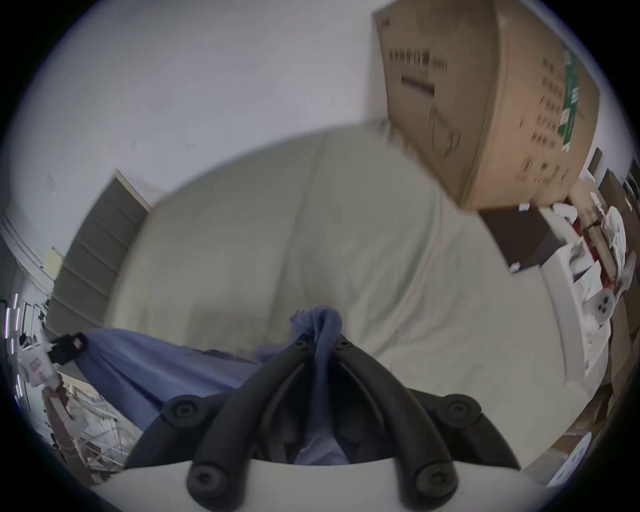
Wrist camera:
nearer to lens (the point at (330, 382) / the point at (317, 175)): The point at (330, 382).
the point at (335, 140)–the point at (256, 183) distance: 33 cm.
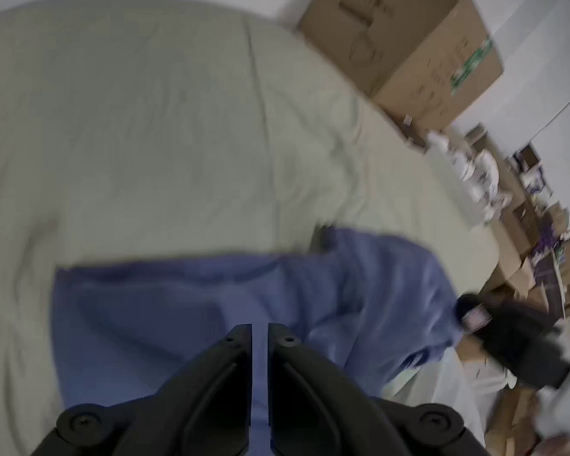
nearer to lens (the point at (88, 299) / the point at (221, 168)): The point at (88, 299).
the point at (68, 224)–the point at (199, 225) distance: 12 cm.
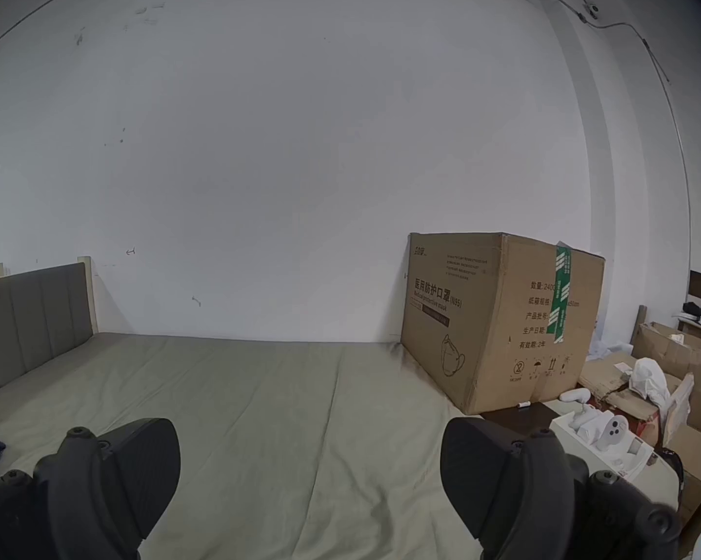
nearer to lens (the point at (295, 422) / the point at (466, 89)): The point at (295, 422).
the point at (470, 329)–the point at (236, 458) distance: 67 cm.
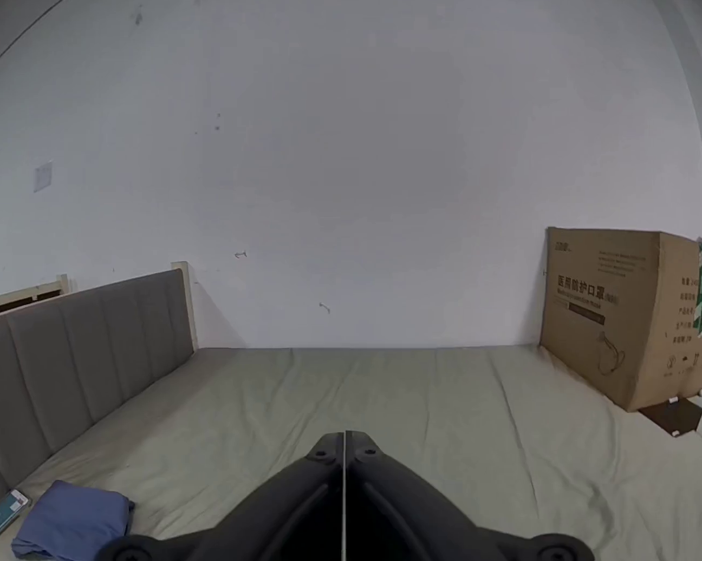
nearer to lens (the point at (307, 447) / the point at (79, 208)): The point at (307, 447).
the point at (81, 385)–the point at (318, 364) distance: 76 cm.
